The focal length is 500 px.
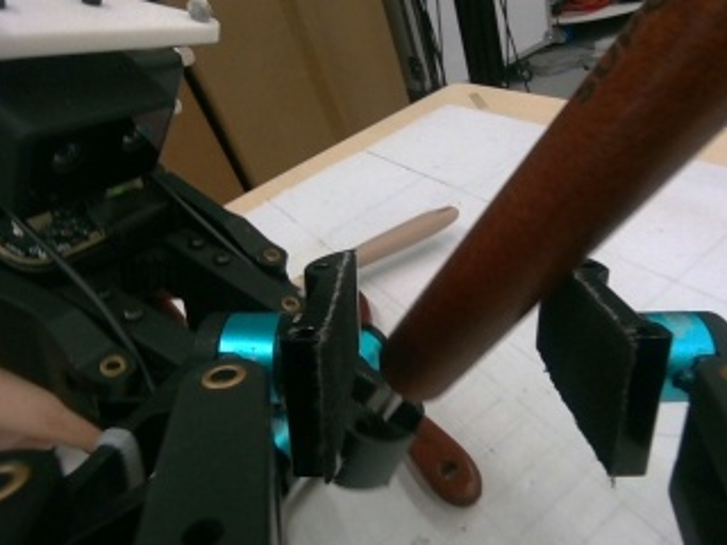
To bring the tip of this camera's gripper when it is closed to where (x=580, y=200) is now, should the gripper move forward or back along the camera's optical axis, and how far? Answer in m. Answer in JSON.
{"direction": "back", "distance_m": 0.043}

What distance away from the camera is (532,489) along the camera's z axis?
0.222 metres

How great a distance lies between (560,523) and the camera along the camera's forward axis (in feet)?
0.679

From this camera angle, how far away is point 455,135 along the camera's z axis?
544mm

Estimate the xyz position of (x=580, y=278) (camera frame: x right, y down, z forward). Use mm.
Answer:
(37, 1, 81)

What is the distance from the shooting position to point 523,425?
0.248 meters

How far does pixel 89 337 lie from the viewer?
0.114m

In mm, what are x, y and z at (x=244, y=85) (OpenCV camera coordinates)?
(-411, -653, 1749)

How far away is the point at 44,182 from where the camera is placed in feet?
0.399

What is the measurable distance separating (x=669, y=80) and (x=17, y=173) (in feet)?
0.417

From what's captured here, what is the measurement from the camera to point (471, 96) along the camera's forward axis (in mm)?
672

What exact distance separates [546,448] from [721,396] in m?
0.195

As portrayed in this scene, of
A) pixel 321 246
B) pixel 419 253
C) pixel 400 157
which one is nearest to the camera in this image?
pixel 419 253

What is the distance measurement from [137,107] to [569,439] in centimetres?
22.6

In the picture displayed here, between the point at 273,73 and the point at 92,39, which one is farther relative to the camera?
the point at 273,73

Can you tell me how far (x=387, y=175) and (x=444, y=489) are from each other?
35.6 centimetres

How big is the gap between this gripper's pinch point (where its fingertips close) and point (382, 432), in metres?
0.033

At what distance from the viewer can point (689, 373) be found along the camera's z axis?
0.070 metres

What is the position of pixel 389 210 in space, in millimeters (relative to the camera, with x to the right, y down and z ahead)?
(25, -59, 463)

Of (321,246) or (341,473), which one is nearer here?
(341,473)

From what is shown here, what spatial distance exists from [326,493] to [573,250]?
0.223 meters

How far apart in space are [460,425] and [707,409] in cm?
21.1

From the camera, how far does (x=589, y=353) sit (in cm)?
7.7

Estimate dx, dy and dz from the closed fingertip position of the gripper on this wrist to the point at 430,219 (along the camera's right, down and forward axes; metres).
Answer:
(0.034, -0.047, 0.260)

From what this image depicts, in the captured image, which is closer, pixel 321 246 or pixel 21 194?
pixel 21 194

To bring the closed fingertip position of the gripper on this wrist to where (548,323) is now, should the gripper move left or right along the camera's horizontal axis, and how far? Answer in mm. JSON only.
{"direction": "right", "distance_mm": 18}

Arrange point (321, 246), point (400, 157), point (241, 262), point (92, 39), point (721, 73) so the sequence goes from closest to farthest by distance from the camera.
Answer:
point (721, 73) → point (92, 39) → point (241, 262) → point (321, 246) → point (400, 157)
